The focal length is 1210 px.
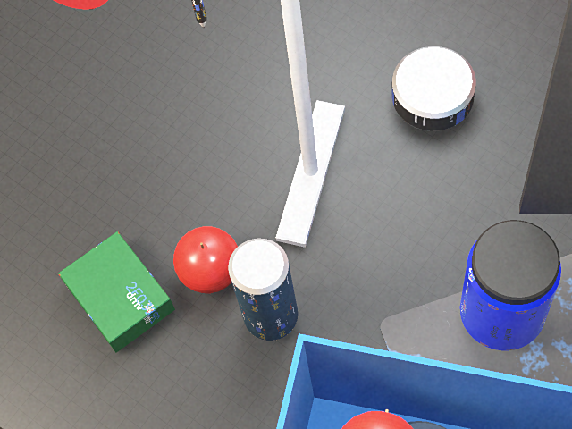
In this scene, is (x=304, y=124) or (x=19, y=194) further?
(x=19, y=194)

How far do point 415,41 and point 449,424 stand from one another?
41.9cm

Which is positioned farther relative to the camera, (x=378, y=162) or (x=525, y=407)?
(x=378, y=162)

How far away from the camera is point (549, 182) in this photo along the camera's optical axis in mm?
1039

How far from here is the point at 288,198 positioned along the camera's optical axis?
1.215 m

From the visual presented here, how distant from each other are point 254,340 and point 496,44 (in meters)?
0.412

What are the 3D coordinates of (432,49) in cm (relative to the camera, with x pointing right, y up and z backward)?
(15.0, 17.0, -124.7)

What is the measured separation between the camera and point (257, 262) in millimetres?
1056

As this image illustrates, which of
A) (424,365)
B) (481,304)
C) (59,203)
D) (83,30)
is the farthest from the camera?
(83,30)

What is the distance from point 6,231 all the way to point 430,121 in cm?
44.5

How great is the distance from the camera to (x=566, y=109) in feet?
3.028

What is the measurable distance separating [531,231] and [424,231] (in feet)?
0.567

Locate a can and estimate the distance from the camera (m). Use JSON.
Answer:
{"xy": [264, 289], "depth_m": 1.046}

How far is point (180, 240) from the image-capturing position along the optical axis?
1169 mm

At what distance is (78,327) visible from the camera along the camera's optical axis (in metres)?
1.187

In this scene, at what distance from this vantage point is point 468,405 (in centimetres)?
104.4

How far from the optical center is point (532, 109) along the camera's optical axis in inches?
49.18

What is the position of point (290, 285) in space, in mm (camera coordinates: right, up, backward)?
(4, -63, -1082)
